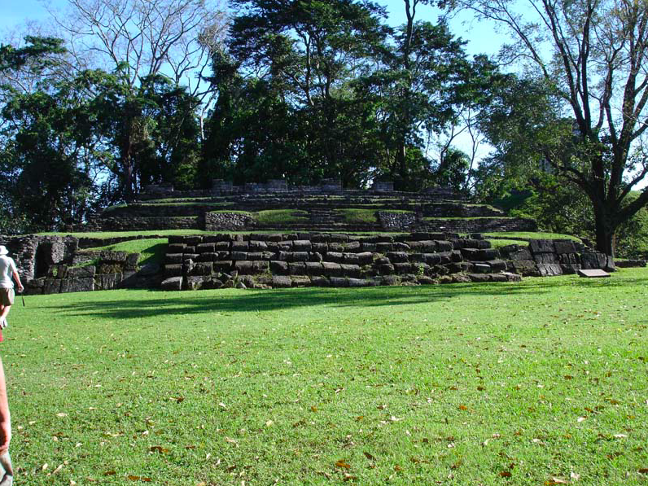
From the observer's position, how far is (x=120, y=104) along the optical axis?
115 feet

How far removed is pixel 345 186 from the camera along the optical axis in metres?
38.0

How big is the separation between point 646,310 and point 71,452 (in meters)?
7.60

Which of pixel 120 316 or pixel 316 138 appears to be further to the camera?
pixel 316 138

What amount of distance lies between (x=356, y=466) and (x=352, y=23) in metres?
35.7

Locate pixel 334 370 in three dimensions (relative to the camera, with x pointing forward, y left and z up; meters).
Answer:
(5.28, -0.11, -1.24)

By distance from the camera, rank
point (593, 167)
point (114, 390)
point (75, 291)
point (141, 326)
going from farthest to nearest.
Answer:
point (593, 167), point (75, 291), point (141, 326), point (114, 390)

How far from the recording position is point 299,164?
1410 inches

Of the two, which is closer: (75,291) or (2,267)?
(2,267)

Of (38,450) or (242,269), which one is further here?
(242,269)

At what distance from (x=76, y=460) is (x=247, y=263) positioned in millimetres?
11359

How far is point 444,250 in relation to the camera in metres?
16.5

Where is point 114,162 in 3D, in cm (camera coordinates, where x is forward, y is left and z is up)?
(3700, 1420, 546)

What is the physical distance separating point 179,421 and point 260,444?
793mm

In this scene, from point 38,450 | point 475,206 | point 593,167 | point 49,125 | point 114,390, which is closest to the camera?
point 38,450

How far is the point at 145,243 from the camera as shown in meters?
16.6

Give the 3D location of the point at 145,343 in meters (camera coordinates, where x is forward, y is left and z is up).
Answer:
(6.73, 2.20, -1.24)

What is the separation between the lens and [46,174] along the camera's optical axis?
1319 inches

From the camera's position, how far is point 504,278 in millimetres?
14750

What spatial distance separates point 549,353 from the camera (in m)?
5.55

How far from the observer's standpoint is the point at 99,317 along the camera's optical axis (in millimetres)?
8992

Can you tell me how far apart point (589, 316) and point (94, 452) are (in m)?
6.68

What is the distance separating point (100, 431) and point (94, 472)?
2.05ft
